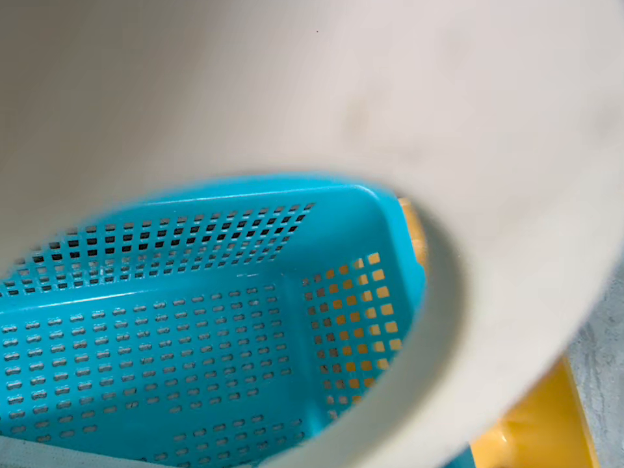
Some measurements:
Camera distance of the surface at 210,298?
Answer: 331 mm
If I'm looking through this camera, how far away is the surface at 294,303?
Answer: 362 mm
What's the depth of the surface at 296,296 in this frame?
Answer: 362 mm
